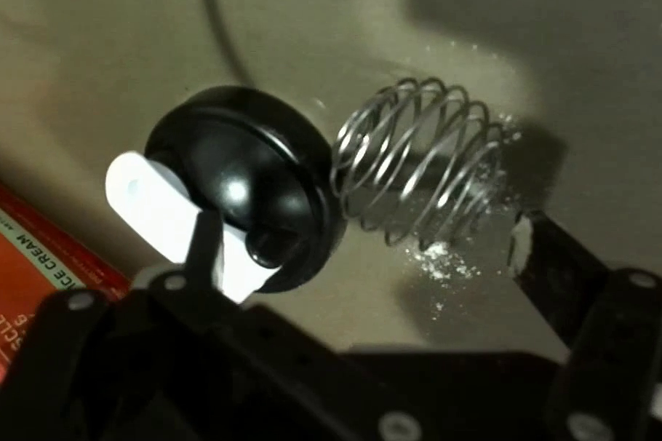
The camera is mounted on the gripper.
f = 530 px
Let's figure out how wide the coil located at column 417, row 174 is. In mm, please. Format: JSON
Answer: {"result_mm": 63}
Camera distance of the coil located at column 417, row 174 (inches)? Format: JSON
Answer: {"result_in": 8.0}
